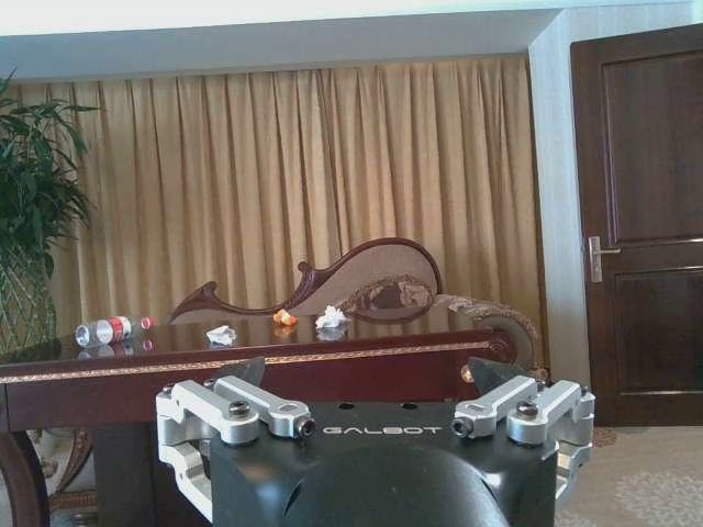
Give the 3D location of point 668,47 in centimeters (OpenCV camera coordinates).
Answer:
(162.4, -110.0, 216.2)

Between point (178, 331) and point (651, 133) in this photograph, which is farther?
point (651, 133)

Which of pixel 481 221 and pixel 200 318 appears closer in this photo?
pixel 200 318

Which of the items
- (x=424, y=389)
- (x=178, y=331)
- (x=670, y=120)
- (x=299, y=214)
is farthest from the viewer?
(x=299, y=214)

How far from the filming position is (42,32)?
2243 millimetres

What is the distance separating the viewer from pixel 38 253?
241.1cm

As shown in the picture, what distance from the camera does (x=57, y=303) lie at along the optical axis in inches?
119.35

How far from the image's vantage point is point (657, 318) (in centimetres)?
218.5

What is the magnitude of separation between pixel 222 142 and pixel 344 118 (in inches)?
35.28

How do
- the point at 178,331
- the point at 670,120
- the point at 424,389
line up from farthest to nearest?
the point at 670,120 → the point at 178,331 → the point at 424,389

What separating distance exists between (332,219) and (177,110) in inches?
53.38

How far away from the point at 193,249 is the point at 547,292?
2432mm

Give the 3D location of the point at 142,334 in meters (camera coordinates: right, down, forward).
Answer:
(-0.571, 0.193, 1.197)

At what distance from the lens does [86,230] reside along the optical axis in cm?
305.2

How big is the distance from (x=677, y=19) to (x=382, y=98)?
1718 millimetres

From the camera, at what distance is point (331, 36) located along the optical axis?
8.313 ft

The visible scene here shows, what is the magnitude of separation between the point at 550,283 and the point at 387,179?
1.315 meters

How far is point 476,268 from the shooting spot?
3197mm

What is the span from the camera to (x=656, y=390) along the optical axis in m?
2.197

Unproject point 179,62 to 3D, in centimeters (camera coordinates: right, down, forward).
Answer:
(-107.4, -131.0, 275.0)

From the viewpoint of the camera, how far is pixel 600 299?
2.239m

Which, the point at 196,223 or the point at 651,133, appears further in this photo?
the point at 196,223

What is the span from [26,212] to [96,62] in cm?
105.3
